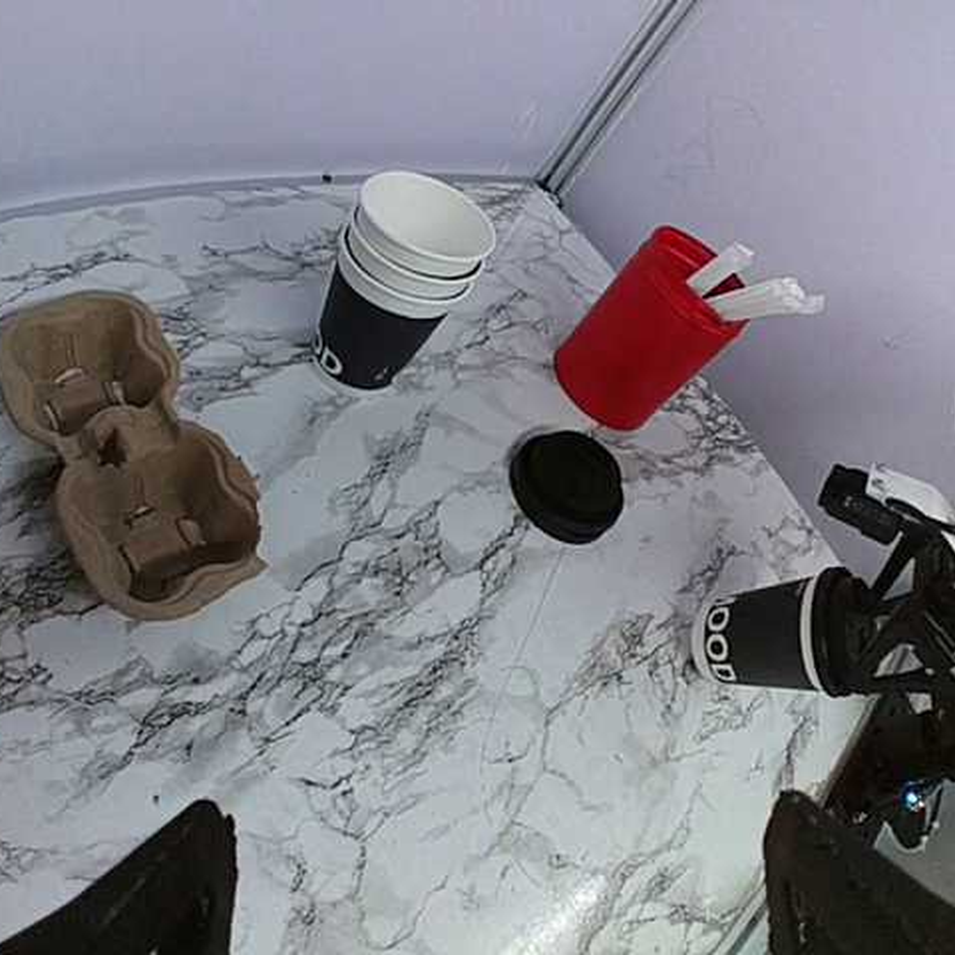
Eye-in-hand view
<question>Current distance from fingertips to the brown pulp cup carrier @ 154,498 in m? A rough figure will do.</question>
<answer>About 0.32 m.</answer>
<question>teleop check: sideways distance from claw to the black lid @ 566,478 in m? A rough figure will do.</question>
<answer>Right by 0.05 m.</answer>
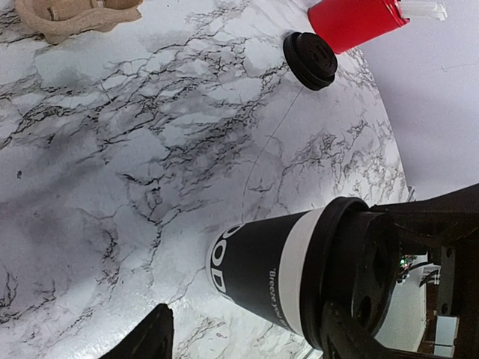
<question>Current distance from fingertips to the black lid @ 311,60 in m? A rough figure will do.</question>
<answer>About 0.30 m.</answer>
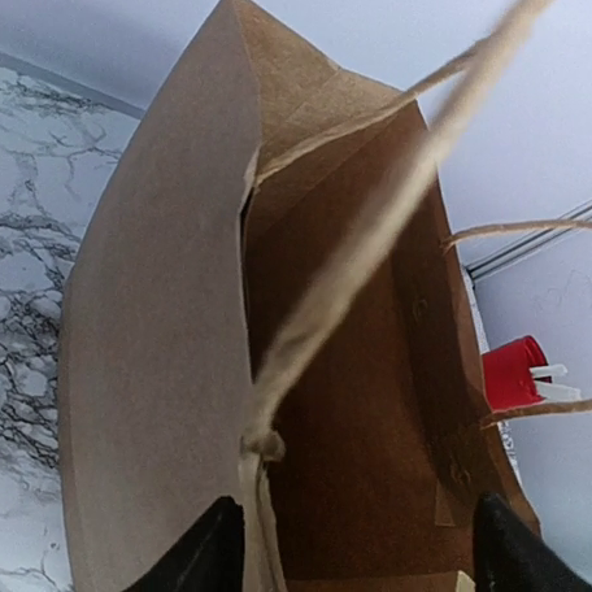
<question>Current distance from fingertips to the brown paper bag @ 177,300 in m? A rough figure will do.</question>
<answer>About 0.08 m.</answer>
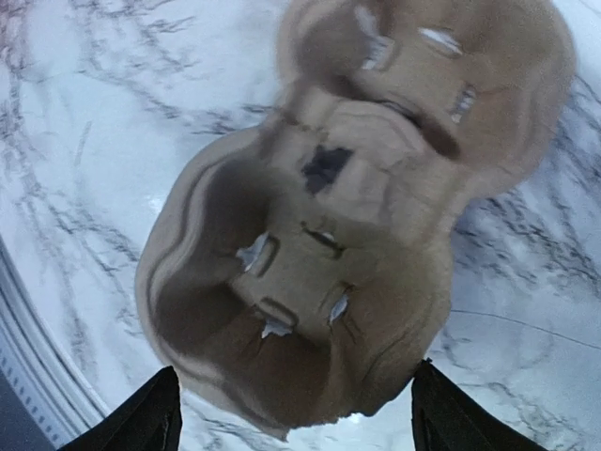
<question>Current distance from fingertips to the beige moulded-pulp cup carrier @ 293,277 in m? A rough figure will do.</question>
<answer>About 0.04 m.</answer>
